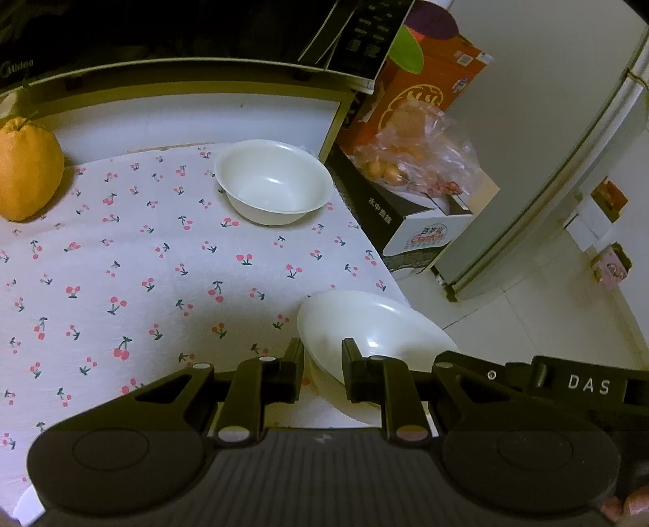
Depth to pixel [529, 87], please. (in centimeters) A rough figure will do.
42 cm

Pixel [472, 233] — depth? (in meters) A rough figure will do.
0.66 m

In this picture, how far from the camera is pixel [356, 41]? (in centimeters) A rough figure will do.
26 cm

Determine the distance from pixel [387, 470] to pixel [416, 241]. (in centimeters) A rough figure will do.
59 cm

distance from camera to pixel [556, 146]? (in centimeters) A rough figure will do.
43 cm

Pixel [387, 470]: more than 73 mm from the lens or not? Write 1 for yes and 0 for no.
0

